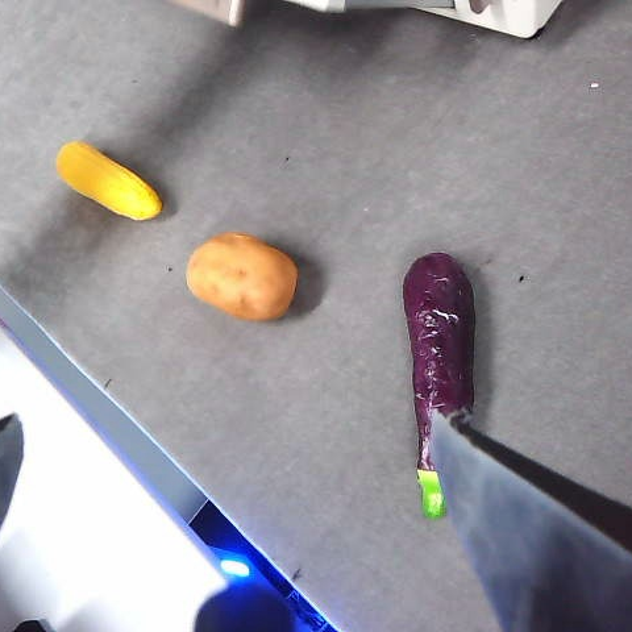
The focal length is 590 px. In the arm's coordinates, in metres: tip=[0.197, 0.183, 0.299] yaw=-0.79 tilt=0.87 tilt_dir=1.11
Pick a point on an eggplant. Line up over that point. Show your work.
Eggplant: pixel (437, 286)
Where the gripper would land: (391, 538)
Error right in the picture ≈ 0.050 m
Error up in the picture ≈ 0.149 m
Picture right, in the arm's axes = (cos(yaw), sin(yaw)) = (cos(-0.79), sin(-0.79)) = (0.704, -0.710)
Picture up, in the arm's axes = (-sin(yaw), cos(yaw)) = (0.710, 0.704)
Move = error right × picture right + error up × picture up = 0.050 × (0.704, -0.710) + 0.149 × (0.710, 0.704) = (0.141, 0.069) m
Target = tip + move = (0.197, 0.183) + (0.141, 0.069) = (0.338, 0.252) m
Length of the move = √(0.141² + 0.069²) = 0.157 m
Lined up to begin with (within 0.02 m)? 0.157 ≥ 0.02, so no
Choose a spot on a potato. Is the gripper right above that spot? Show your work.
Potato: pixel (241, 275)
Where the gripper would land: (391, 538)
Error right in the picture ≈ -0.083 m
Error up in the picture ≈ 0.175 m
Picture right, in the arm's axes = (cos(yaw), sin(yaw)) = (cos(-0.79), sin(-0.79)) = (0.704, -0.710)
Picture up, in the arm's axes = (-sin(yaw), cos(yaw)) = (0.710, 0.704)
Move = error right × picture right + error up × picture up = -0.083 × (0.704, -0.710) + 0.175 × (0.710, 0.704) = (0.066, 0.182) m
Target = tip + move = (0.197, 0.183) + (0.066, 0.182) = (0.263, 0.365) m
Length of the move = √(0.066² + 0.182²) = 0.194 m
Lined up (within 0.02 m)? 0.194 ≥ 0.02, so no
